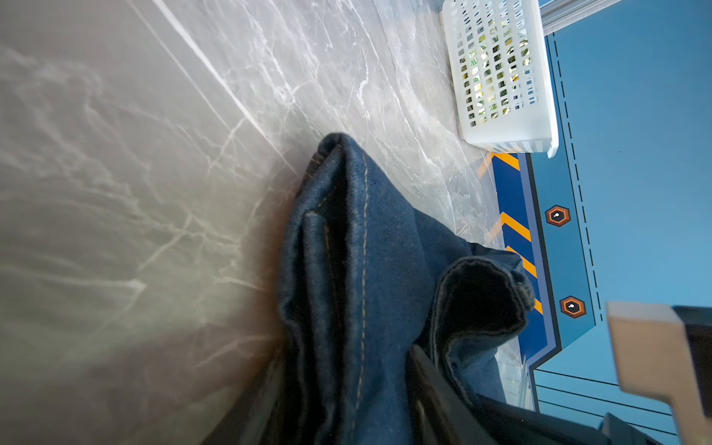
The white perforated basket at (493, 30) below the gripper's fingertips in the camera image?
No

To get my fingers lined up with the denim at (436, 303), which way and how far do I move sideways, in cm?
Right by 5.4 centimetres

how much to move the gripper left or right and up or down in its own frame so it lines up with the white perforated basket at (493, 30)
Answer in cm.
Right by 18.7 centimetres, then up by 14.5 centimetres

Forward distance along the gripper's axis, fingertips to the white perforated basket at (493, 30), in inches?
12.3 inches

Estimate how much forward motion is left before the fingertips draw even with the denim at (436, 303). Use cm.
4.8 centimetres

